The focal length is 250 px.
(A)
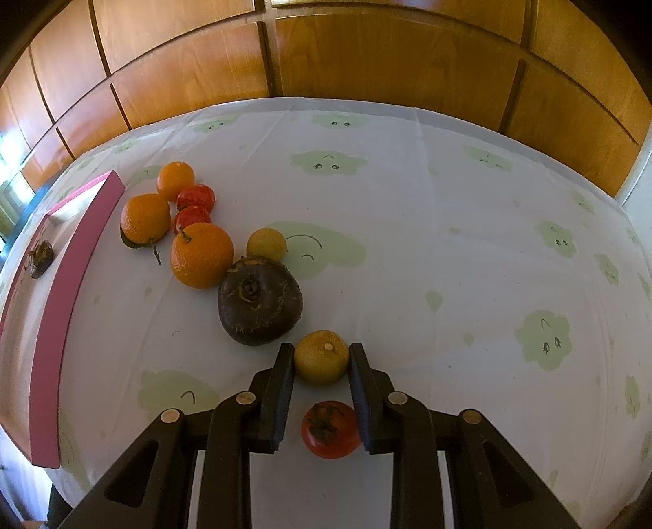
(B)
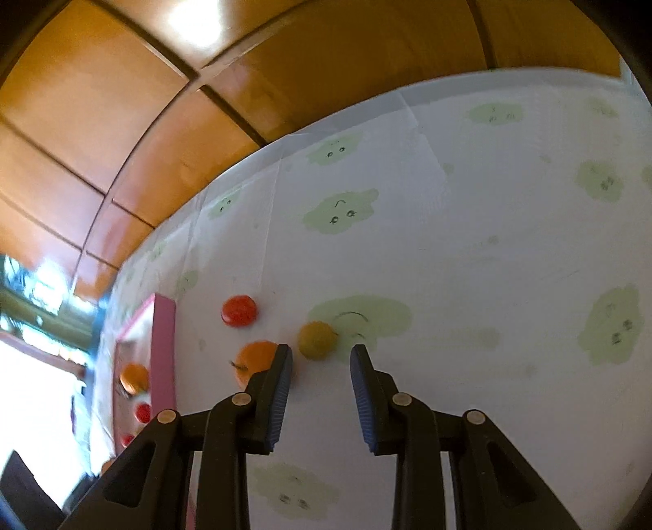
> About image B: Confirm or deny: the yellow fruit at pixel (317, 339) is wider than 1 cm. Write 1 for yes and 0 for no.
1
